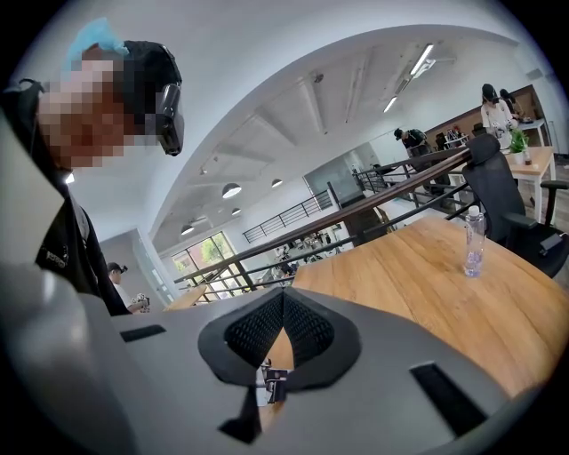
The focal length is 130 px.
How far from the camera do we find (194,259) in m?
5.39

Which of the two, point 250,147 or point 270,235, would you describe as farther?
point 270,235

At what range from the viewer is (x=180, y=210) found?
4.60 m

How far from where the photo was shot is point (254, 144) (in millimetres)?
3990

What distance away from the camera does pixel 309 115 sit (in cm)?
365.7

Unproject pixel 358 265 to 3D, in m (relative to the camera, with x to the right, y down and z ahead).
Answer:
(0.390, 0.224, 0.644)

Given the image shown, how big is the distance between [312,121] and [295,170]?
2384mm

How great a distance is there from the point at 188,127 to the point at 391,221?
2010 millimetres

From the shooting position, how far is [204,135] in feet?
3.19

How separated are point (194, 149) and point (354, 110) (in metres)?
5.37

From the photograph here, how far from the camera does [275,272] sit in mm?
6985

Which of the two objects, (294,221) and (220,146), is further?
(294,221)

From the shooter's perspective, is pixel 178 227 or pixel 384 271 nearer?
pixel 384 271

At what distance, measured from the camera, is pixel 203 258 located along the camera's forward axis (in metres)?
5.76

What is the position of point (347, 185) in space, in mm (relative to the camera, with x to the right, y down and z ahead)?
(2907, -1780, 5859)

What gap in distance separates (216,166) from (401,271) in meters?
4.94

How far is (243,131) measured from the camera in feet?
10.12
